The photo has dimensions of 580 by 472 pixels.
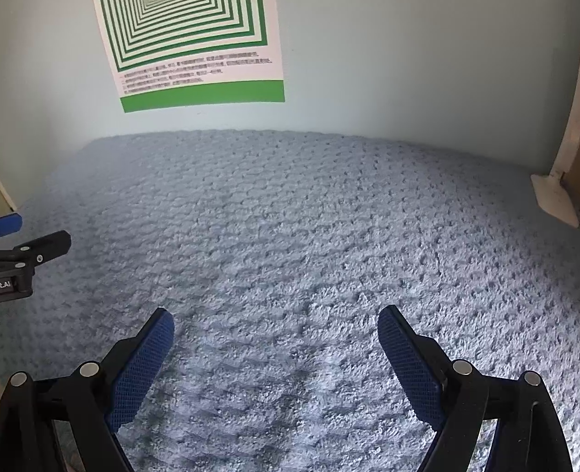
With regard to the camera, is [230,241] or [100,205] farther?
[100,205]

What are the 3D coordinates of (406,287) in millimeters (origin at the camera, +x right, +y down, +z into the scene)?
(134, 58, 300)

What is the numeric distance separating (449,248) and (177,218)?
0.397 metres

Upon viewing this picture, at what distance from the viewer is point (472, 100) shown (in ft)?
1.401

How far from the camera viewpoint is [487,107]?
16.67 inches

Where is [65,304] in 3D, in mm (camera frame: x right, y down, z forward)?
(-318, 99, 298)

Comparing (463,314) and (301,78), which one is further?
(301,78)

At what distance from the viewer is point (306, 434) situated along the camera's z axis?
199 mm

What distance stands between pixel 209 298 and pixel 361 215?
23.3 centimetres

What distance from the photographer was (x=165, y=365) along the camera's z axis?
0.814 feet

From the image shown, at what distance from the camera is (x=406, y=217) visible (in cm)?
38.3

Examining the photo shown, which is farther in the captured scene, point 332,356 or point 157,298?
point 157,298

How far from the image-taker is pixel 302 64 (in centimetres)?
48.9

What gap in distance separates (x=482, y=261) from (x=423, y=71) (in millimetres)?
365

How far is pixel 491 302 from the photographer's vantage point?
27.0cm

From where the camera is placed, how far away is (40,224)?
17.26 inches

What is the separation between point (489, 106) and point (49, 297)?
2.826 feet

